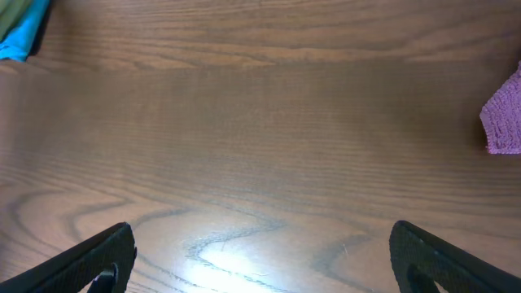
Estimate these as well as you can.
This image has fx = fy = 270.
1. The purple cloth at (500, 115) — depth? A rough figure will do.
around 23cm
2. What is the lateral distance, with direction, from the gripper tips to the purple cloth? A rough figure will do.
21cm to the right
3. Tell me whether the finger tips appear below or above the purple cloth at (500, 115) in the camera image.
below
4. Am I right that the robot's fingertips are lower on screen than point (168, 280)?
no
